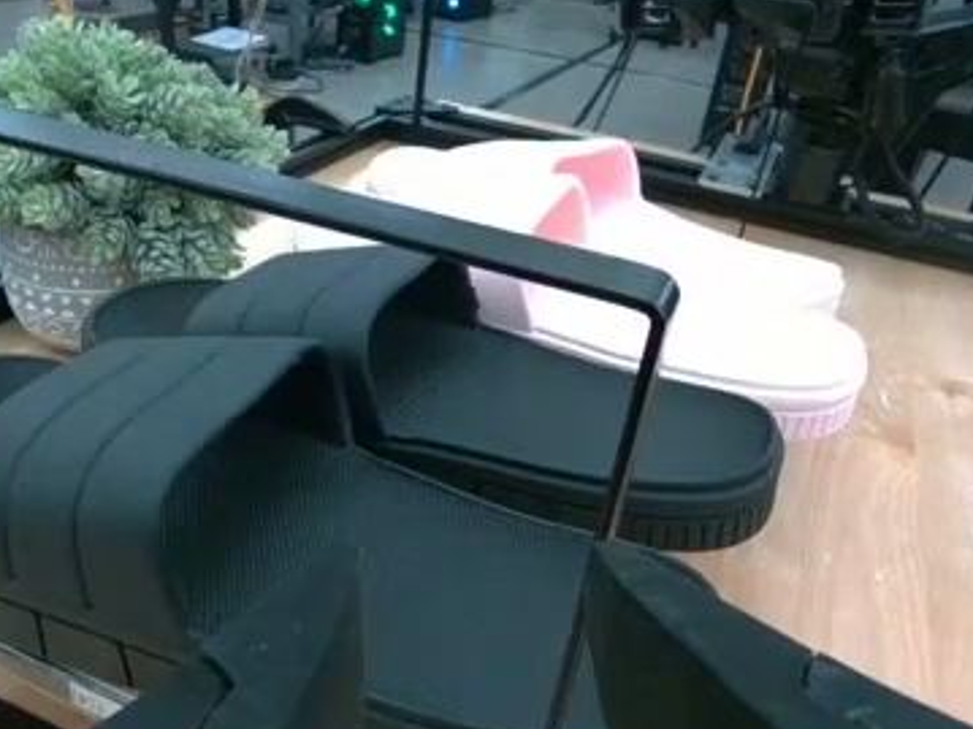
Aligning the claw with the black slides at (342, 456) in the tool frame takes 28 mm left and 35 mm down.
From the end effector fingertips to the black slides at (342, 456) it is 144 mm.
